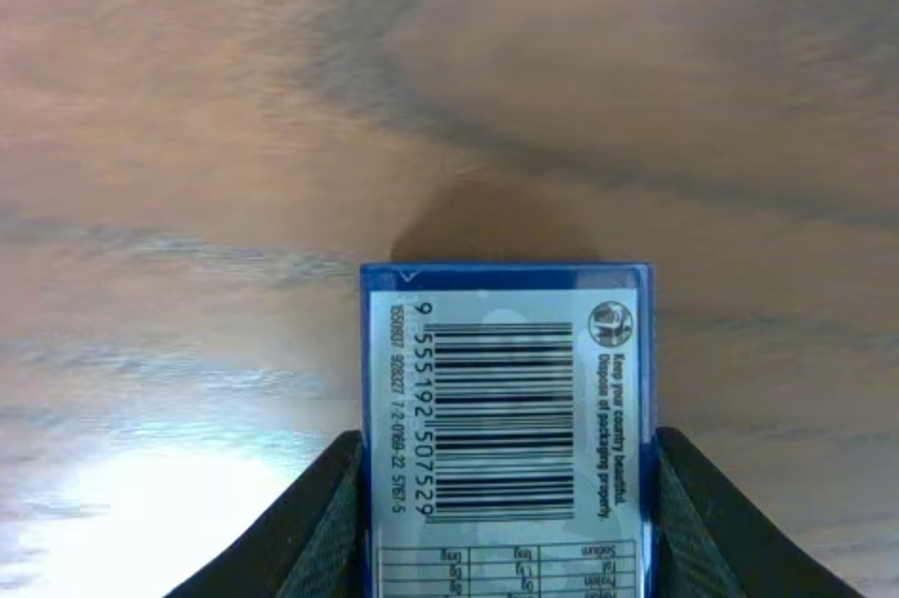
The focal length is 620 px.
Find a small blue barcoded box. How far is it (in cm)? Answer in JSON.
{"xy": [509, 347], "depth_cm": 7.7}
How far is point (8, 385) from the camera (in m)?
0.098
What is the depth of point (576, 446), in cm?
7.7
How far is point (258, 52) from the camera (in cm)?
9.9
